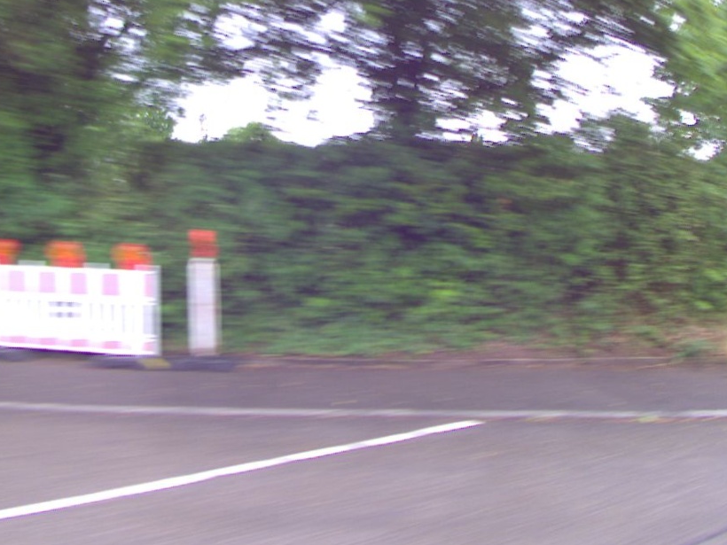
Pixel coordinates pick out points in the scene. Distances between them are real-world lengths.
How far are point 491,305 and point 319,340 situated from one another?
2141mm

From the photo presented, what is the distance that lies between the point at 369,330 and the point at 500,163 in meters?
2.67

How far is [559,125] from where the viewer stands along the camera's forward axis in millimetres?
11321

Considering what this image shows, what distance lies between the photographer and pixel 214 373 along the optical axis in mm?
9257

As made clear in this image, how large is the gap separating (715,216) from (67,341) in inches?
311

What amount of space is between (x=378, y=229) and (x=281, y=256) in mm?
1213

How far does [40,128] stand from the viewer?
38.9ft

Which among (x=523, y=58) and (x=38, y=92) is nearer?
(x=523, y=58)

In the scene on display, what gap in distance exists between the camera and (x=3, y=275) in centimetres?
990

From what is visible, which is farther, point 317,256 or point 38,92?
point 38,92

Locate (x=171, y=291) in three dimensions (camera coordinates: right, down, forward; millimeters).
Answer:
(-2339, 221, 10555)

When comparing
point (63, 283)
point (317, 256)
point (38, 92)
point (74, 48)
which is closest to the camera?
point (63, 283)

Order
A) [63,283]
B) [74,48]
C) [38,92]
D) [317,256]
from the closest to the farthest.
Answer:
[63,283]
[317,256]
[38,92]
[74,48]

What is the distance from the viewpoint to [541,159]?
1067 centimetres

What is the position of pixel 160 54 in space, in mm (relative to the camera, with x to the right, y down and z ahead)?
(-2385, -2473, 10126)

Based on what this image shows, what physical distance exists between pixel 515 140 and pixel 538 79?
3.81 feet

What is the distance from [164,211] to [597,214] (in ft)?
17.1

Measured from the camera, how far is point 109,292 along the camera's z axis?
31.8ft

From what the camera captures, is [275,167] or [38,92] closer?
[275,167]

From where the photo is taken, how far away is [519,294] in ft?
34.6

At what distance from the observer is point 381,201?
10377mm

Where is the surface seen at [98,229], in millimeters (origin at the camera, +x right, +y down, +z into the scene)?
(-3341, -520, 10843)

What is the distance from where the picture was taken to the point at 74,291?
976 cm
